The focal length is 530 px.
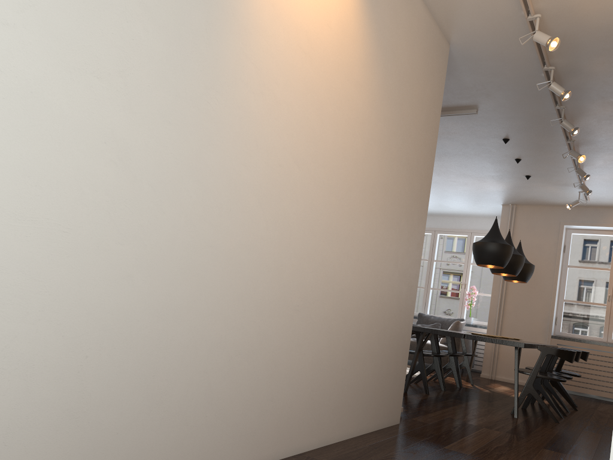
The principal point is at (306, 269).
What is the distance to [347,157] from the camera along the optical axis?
2772 mm

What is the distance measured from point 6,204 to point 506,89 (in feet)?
13.9

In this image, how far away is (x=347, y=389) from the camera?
3.02 m

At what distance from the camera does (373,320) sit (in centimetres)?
323

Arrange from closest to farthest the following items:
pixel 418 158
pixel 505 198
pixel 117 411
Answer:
pixel 117 411 → pixel 418 158 → pixel 505 198

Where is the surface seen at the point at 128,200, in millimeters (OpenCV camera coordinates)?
(-549, -214, 1633)

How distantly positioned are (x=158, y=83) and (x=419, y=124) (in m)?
2.27

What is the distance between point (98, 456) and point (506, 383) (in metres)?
7.38

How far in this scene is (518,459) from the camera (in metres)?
3.19

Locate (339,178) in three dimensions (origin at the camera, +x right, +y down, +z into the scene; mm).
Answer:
(171, -471, 2724)

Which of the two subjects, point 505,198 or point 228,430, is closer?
point 228,430

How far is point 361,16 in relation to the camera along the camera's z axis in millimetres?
2761

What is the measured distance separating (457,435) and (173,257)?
8.66 ft

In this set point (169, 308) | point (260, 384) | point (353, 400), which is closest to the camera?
point (169, 308)

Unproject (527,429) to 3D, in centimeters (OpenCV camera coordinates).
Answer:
(178, 129, 426)

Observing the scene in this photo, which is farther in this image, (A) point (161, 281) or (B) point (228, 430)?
(B) point (228, 430)

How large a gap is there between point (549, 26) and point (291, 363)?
284cm

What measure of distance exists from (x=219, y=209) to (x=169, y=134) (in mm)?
347

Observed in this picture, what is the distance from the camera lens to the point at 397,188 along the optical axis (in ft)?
11.0

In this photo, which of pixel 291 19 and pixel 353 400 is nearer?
pixel 291 19

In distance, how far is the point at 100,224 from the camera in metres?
1.56

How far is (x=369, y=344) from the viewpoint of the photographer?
320 cm

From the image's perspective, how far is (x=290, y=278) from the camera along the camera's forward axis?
242 centimetres
